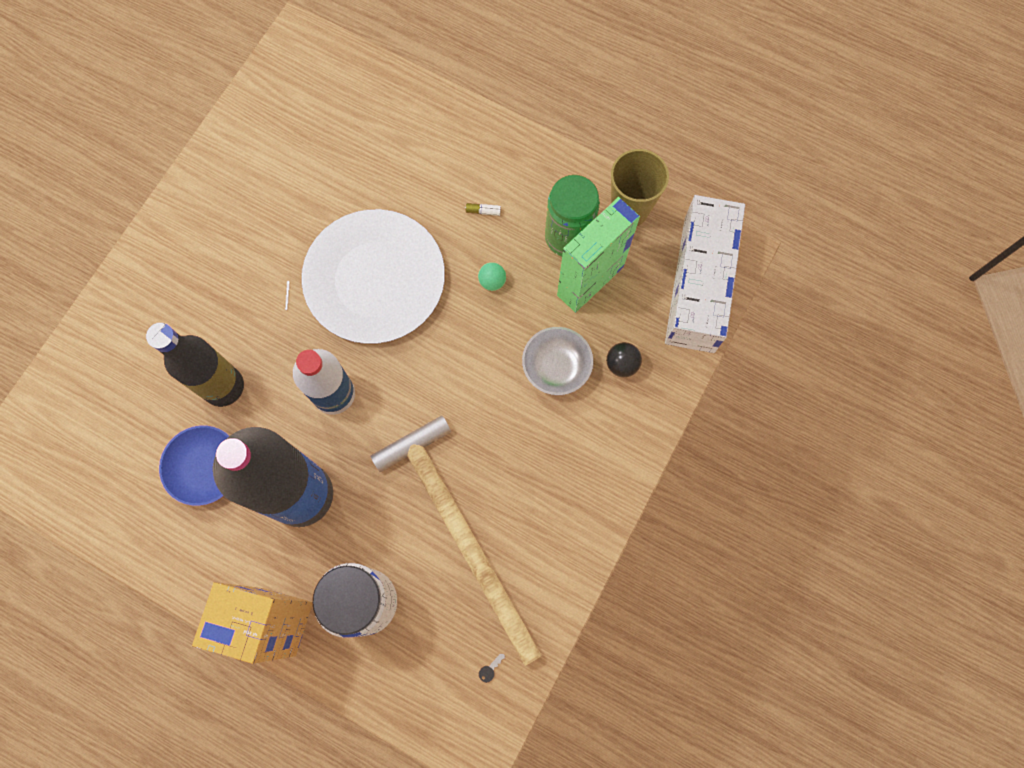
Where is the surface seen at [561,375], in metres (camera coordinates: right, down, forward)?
(0.069, -0.012, 1.252)

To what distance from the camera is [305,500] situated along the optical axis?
108.2cm

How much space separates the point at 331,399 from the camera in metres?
1.169

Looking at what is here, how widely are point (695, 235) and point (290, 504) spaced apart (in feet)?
2.091

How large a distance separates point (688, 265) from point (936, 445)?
101.2 cm

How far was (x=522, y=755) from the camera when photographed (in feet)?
5.790

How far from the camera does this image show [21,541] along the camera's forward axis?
1.868m

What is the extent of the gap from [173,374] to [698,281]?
68.4cm

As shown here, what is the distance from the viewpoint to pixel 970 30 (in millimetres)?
2176

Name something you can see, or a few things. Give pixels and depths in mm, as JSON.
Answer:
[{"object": "battery", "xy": [483, 209], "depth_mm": 1304}, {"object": "jar", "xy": [569, 210], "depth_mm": 1176}]

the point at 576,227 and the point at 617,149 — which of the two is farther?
the point at 617,149

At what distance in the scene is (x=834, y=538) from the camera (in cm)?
187.1

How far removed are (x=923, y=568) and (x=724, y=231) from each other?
1.024 m

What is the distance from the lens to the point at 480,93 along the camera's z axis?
2132 millimetres

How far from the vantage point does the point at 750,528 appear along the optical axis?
1.876 metres

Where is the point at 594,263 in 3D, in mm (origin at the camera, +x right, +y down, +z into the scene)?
(104, -152, 1135)

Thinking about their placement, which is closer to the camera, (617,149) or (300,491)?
(300,491)

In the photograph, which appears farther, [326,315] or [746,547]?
[746,547]
